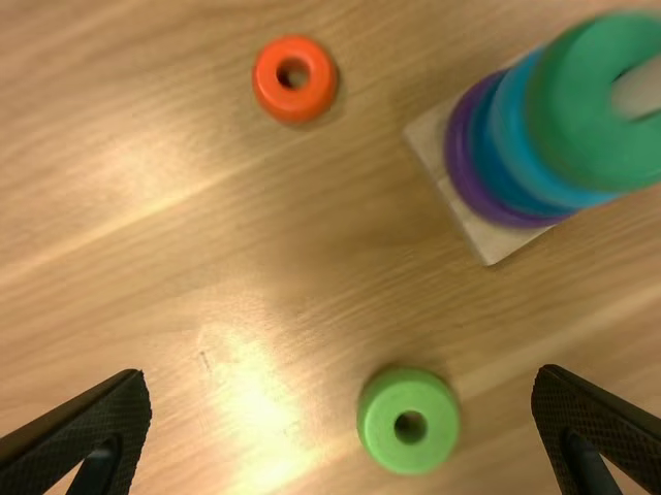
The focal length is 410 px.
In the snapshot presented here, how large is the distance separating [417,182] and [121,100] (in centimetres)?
16.9

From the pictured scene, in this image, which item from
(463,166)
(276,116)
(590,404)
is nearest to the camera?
(590,404)

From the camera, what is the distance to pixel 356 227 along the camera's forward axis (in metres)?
0.223

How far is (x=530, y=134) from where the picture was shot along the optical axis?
13.6 cm

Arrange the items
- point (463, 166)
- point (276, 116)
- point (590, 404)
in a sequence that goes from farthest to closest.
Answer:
point (276, 116) > point (463, 166) > point (590, 404)

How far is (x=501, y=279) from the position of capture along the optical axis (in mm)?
224

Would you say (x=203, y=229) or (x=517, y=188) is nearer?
(x=517, y=188)

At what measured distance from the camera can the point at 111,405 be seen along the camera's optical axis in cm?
7.0

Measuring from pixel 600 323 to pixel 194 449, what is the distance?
0.238m

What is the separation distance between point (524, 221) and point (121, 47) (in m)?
0.229

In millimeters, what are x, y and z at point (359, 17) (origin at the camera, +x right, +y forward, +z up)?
(14, 222, 127)

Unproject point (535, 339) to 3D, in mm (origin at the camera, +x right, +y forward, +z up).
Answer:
(113, 225, -53)

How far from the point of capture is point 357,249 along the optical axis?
223 millimetres

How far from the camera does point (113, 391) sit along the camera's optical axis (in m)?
0.072

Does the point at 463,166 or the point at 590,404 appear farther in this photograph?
the point at 463,166

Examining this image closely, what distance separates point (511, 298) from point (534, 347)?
1.19 inches

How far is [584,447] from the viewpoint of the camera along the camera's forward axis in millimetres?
65

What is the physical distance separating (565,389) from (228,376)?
18.7 centimetres

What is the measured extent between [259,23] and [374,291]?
0.529ft

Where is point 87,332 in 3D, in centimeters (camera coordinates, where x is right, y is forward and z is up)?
(-13.6, 22.1, -4.8)

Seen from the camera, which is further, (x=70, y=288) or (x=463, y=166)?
(x=70, y=288)

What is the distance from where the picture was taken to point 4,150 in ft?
0.720

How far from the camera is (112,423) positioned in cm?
6.8
